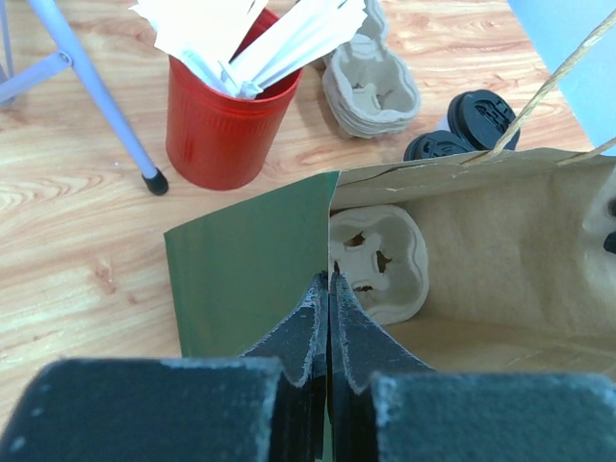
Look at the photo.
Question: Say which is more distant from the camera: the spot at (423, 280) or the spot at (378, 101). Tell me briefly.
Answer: Farther: the spot at (378, 101)

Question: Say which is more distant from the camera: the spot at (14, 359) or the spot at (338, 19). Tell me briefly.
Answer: Farther: the spot at (14, 359)

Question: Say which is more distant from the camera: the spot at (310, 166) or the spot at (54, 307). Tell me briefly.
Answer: Farther: the spot at (310, 166)

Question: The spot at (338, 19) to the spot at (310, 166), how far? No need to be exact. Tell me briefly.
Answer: Around 215 mm, point to point.

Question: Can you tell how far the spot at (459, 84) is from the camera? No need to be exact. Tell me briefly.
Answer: Maybe 643 mm.

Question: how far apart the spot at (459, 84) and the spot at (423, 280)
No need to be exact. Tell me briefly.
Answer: Close to 409 mm.

